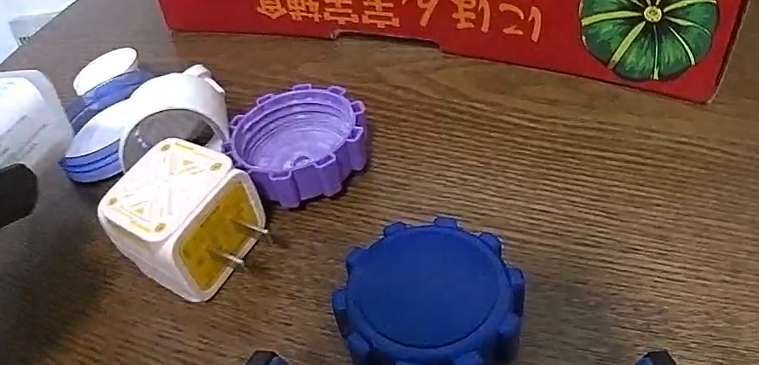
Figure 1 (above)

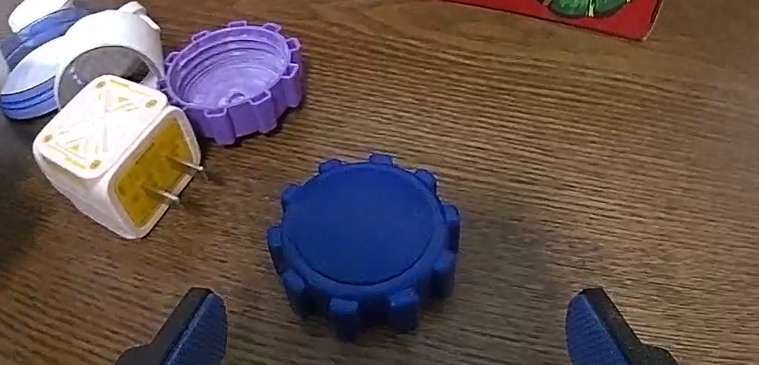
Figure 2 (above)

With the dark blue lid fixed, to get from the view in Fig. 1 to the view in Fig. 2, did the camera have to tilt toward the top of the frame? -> no
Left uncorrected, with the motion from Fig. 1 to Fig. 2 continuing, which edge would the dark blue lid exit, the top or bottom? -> top
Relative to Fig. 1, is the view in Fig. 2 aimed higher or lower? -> lower
